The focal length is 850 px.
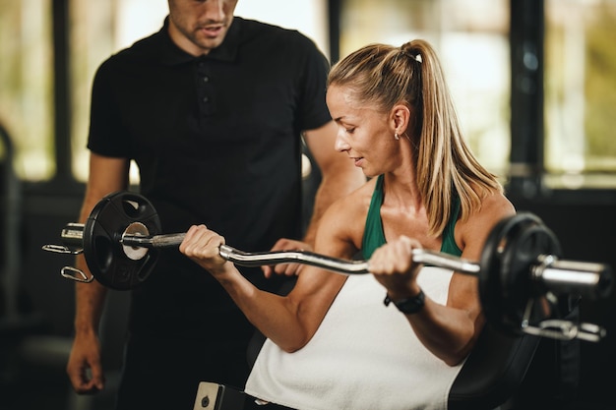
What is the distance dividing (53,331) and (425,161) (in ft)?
12.7

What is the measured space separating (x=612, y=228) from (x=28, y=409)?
288 centimetres

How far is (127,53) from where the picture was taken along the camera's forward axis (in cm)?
210

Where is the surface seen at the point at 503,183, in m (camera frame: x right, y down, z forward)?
(0.92, -0.10, 4.01)

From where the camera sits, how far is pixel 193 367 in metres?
2.04

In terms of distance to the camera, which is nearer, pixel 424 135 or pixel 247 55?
pixel 424 135

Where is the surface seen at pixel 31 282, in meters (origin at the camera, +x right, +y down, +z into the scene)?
(-1.66, 0.47, 5.13)

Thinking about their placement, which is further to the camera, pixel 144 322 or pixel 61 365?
pixel 61 365

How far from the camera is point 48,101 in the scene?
5.28 metres

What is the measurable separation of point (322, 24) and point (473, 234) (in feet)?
9.95

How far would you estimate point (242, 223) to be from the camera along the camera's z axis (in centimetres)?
203

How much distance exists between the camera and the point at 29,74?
5.31 m

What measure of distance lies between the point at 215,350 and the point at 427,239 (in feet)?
2.07

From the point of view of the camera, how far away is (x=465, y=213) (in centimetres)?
164

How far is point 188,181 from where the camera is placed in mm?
2035

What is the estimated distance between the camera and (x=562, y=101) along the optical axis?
3.94m

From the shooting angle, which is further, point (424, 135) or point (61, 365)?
point (61, 365)

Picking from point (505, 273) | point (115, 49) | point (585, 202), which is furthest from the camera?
point (115, 49)

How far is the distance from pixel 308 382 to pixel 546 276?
1.93 ft

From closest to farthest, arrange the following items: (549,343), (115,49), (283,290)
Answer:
1. (549,343)
2. (283,290)
3. (115,49)

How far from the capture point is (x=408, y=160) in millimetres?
1735

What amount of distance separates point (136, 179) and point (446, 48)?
184cm

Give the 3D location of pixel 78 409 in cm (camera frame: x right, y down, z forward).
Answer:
(-101, 90, 373)
